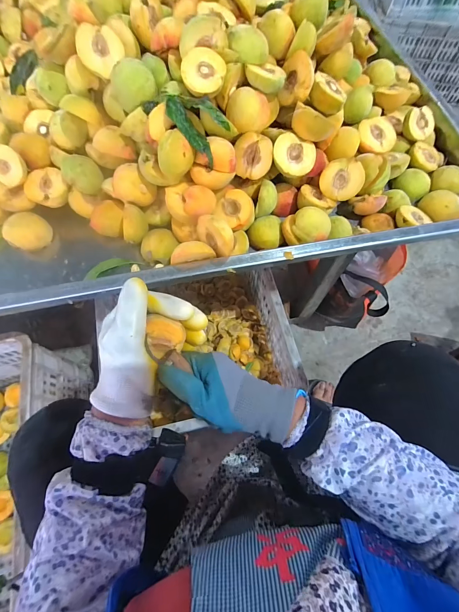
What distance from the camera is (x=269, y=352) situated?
67.5 cm

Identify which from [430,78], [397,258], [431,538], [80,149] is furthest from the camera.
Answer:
[430,78]

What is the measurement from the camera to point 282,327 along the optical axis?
1.820 feet

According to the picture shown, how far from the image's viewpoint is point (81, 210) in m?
0.472

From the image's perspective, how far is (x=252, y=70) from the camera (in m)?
0.410

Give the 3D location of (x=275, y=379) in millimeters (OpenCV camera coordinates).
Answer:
(109, 174, 669)

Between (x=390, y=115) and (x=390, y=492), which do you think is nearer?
(x=390, y=492)

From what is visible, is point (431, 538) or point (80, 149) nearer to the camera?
point (431, 538)

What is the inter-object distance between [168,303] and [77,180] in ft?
1.006

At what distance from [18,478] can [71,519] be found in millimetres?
123

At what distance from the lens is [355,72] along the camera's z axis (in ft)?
1.833

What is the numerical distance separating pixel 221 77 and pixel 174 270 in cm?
27.9

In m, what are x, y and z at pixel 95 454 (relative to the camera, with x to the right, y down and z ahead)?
(-0.128, 0.142, 0.270)

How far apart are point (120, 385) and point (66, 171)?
0.367 m

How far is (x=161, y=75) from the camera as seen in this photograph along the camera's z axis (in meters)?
0.424

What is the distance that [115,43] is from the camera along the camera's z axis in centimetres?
40.4

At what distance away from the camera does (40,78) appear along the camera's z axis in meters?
0.452

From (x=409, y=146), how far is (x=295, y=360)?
0.460m

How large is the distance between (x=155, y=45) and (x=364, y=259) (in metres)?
0.640

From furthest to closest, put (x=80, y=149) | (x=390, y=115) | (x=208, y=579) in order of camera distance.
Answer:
1. (x=390, y=115)
2. (x=80, y=149)
3. (x=208, y=579)

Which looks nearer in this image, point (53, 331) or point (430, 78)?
point (53, 331)

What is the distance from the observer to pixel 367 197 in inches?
18.39

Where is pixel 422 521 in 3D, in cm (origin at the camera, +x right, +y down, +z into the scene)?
(16.5, 18.4, 24.1)
